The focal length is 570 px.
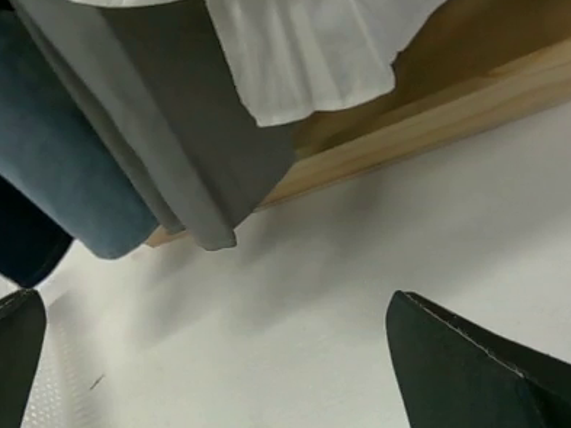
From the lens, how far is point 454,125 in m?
0.519

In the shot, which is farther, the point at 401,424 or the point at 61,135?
the point at 401,424

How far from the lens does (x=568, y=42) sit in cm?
44.2

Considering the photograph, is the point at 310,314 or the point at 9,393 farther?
the point at 310,314

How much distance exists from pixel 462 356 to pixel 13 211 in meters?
0.489

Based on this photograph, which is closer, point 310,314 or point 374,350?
point 374,350

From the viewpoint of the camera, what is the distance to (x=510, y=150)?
0.506 meters

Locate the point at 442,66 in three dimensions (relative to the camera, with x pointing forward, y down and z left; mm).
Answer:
(577, -143, -150)

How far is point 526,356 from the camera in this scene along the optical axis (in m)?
0.101

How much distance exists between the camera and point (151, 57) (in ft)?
1.060

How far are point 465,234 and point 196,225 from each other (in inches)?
9.31

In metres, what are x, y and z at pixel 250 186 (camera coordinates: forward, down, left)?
(0.396, -0.019, 0.025)

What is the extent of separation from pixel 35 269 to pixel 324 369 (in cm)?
29.0

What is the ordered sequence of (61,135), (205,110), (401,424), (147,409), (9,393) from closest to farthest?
(9,393) → (205,110) → (61,135) → (401,424) → (147,409)

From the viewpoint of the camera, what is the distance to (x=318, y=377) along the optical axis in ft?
1.676

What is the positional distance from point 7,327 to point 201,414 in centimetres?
48.2

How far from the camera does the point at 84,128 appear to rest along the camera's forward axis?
1.389ft

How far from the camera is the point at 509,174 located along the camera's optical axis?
1.628 ft

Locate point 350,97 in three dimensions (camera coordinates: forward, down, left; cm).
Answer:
(34.2, -6.8, -3.7)

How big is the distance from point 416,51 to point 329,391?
350mm

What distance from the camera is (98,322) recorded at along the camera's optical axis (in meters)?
0.731

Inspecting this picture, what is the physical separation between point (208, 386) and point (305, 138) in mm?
272

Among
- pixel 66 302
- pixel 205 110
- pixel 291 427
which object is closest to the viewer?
pixel 205 110
